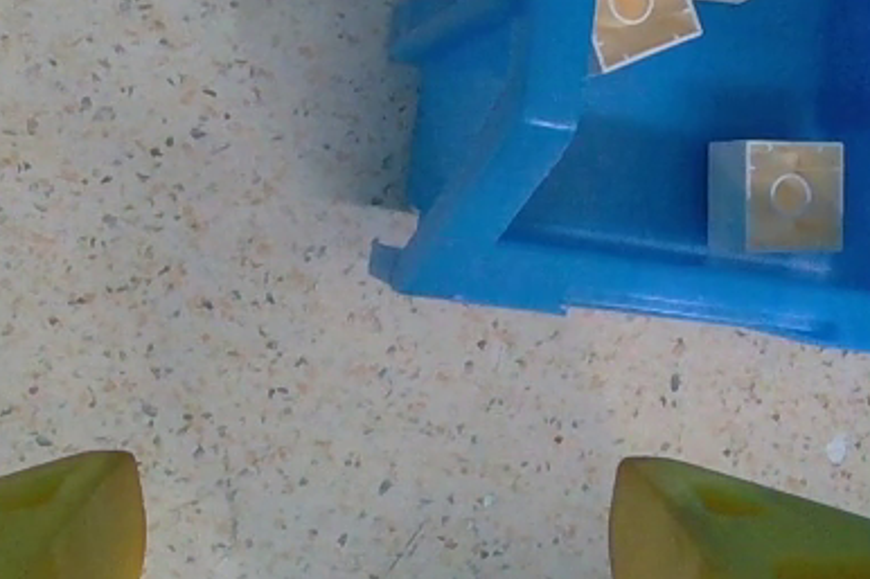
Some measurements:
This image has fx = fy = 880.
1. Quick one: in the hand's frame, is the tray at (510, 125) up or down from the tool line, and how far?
up: 1.6 cm
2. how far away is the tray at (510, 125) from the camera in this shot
14.3 cm
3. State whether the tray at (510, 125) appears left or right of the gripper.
right
